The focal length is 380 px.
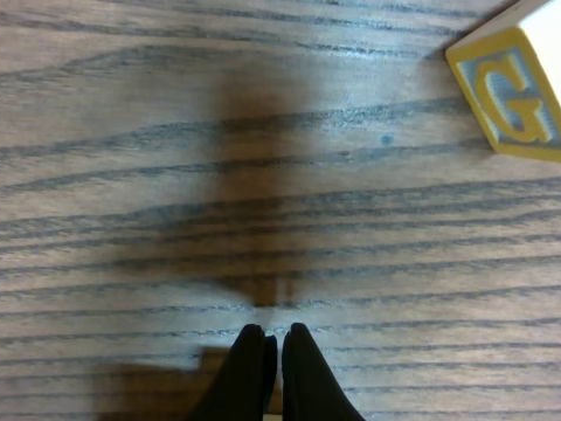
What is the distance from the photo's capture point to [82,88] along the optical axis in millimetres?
92

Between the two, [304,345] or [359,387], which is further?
[359,387]

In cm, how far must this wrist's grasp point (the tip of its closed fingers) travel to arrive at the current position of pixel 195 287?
2.5

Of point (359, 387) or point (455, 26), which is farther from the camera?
point (359, 387)

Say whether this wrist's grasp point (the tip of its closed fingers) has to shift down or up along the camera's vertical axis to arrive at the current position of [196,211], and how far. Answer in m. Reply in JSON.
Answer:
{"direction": "up", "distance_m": 0.034}

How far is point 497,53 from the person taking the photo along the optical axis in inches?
2.96

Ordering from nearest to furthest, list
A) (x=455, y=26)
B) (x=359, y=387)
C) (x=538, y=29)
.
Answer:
1. (x=538, y=29)
2. (x=455, y=26)
3. (x=359, y=387)

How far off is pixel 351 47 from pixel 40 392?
13.2 centimetres

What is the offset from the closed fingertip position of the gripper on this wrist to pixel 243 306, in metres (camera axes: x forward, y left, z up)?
(0.012, 0.005, 0.007)

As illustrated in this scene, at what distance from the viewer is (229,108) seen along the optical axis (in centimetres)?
9.4

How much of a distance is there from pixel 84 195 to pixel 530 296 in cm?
12.6

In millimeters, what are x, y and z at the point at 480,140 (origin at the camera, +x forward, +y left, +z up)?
(99, -51, 18)

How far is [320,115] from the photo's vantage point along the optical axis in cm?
9.6

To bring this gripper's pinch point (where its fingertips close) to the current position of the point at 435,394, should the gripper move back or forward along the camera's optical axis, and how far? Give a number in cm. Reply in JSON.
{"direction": "forward", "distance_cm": 2.2}

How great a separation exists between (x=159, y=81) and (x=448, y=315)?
0.331 feet

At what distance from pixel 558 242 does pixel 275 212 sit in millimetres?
78

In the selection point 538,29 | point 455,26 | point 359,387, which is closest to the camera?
point 538,29

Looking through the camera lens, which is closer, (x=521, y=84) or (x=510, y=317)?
(x=521, y=84)

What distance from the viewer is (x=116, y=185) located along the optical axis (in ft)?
0.320

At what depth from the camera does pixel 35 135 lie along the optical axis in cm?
9.4

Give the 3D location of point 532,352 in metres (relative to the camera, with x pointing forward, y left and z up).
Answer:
(0.114, -0.074, -0.042)

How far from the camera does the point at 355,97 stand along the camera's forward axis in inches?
3.74

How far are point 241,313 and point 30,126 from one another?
74 millimetres

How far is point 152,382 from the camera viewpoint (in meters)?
0.112

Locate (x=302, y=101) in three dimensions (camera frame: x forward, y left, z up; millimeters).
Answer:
(95, -5, 27)

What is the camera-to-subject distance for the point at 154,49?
0.090m
